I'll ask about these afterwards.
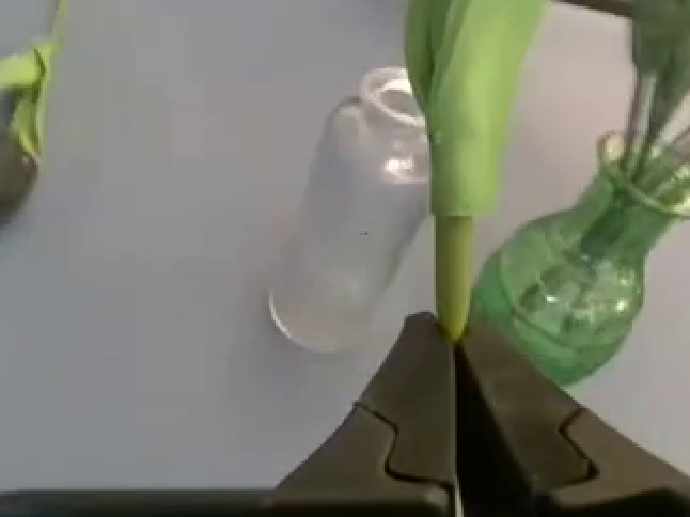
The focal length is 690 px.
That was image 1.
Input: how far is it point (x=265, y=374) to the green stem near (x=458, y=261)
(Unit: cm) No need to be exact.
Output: 23
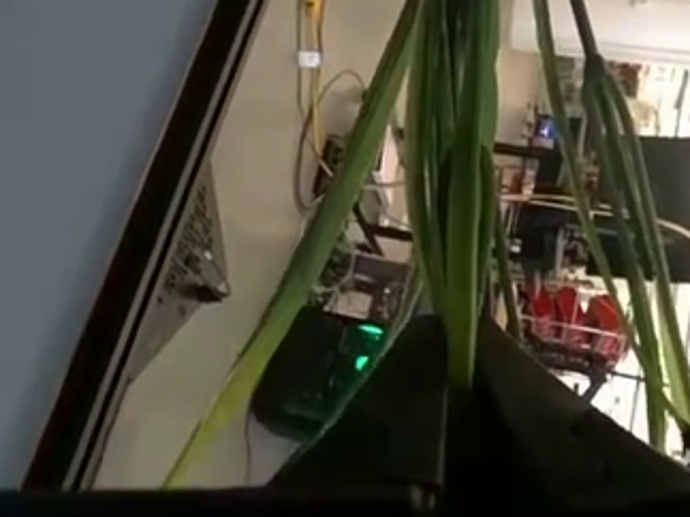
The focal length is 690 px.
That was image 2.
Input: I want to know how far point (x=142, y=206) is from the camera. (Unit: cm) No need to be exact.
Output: 36
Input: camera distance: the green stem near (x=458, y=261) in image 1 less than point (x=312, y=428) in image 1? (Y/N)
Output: Y
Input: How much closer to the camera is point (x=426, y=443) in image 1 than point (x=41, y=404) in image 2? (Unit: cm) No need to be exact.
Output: 27
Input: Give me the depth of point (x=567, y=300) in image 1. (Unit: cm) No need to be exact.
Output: 29
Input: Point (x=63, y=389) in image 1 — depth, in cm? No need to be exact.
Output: 29
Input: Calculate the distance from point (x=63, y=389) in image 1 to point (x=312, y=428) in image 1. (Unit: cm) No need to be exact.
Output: 11
